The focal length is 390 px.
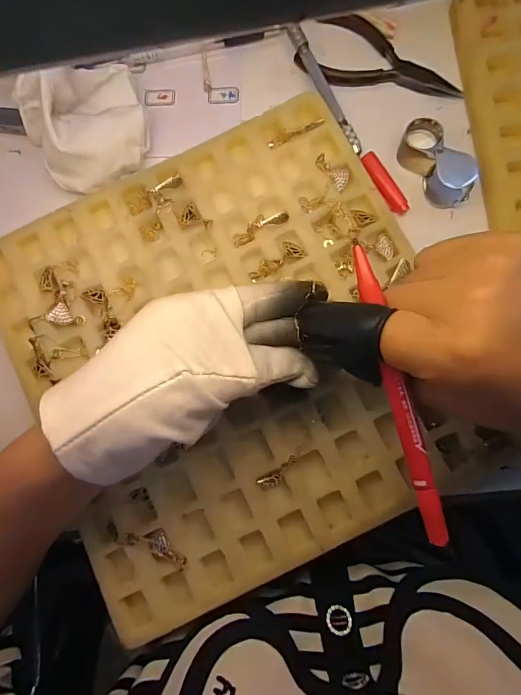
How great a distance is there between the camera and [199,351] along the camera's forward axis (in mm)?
166

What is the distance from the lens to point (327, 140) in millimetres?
254

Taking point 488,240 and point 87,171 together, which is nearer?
point 488,240

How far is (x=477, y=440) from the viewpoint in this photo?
23.0cm

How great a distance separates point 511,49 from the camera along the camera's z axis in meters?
0.254

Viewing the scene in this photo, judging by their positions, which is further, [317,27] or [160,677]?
[317,27]

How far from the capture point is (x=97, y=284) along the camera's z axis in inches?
9.62

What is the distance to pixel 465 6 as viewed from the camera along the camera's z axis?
0.260m

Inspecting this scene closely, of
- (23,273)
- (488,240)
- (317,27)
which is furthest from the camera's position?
(317,27)

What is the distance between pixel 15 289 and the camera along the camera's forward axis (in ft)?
0.798

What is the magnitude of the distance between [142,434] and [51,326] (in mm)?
132

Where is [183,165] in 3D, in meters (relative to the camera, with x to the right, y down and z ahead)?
(-0.052, -0.122, 0.253)

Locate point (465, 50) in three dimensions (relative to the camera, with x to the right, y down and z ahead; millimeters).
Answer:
(138, -202, 262)

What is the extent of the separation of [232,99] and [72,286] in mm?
176

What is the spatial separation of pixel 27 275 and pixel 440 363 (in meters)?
0.245

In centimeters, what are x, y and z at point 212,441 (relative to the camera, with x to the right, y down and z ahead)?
(-3.0, 5.6, 23.6)

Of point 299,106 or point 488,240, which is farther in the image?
point 299,106

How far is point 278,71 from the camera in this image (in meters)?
0.274

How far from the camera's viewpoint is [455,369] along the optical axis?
0.459 ft

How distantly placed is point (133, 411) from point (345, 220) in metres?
0.173

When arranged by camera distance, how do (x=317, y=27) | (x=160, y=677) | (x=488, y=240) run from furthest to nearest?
(x=317, y=27) > (x=160, y=677) > (x=488, y=240)

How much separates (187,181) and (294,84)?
11.0cm
